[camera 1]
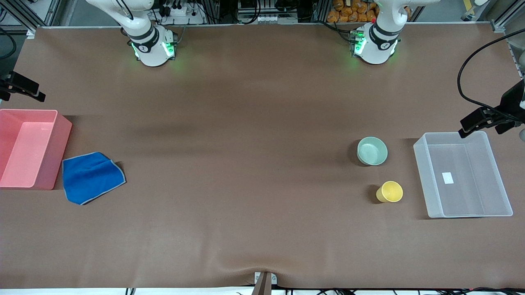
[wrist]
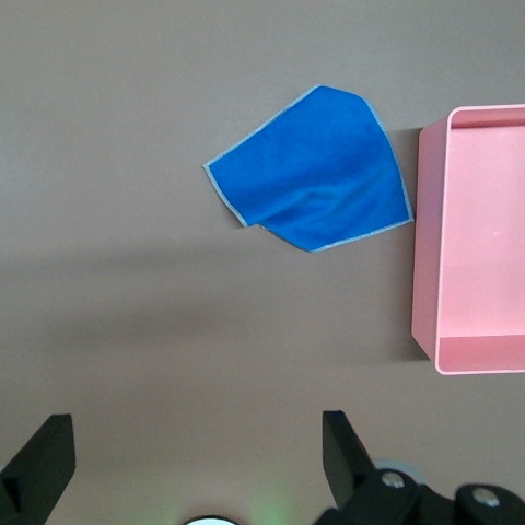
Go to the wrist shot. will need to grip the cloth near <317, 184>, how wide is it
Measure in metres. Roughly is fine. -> 0.23
